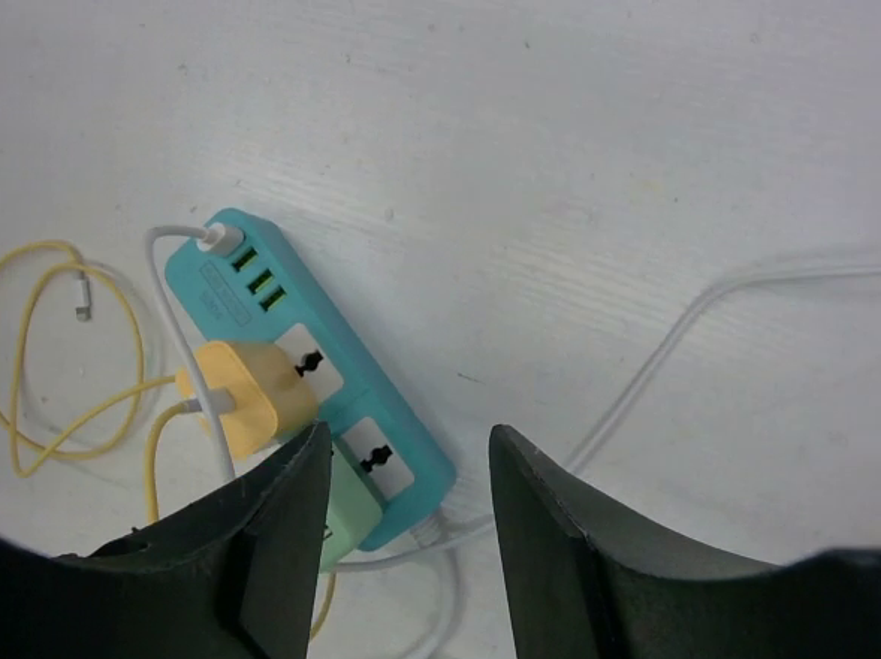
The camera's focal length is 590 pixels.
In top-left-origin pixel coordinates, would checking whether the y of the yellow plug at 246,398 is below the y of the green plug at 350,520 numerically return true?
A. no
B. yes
B. yes

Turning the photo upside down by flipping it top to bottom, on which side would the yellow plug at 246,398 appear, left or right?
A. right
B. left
B. left

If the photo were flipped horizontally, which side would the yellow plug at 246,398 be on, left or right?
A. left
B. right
B. right

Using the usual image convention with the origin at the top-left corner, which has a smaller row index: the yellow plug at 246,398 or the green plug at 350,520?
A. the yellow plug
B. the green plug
A. the yellow plug

